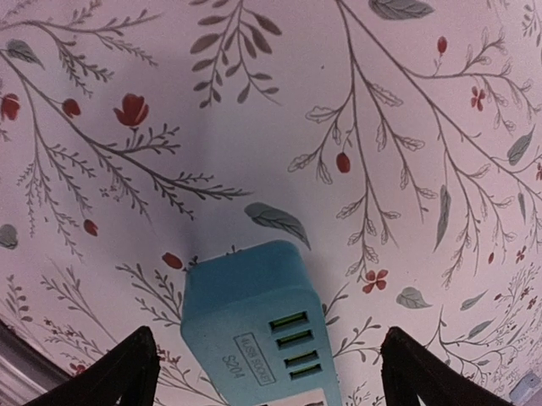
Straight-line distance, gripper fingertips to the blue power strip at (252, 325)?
0.013 m
